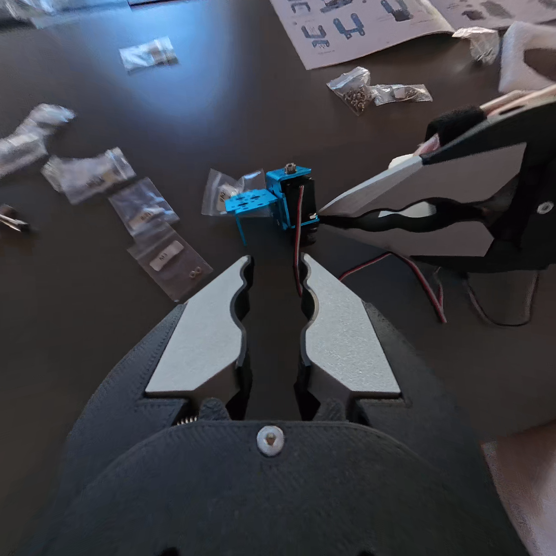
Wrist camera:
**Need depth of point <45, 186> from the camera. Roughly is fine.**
223 millimetres.

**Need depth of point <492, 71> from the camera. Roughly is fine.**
274 millimetres.

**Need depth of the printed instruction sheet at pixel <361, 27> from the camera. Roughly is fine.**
296 millimetres.

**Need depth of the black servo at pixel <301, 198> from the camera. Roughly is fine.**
153 millimetres.

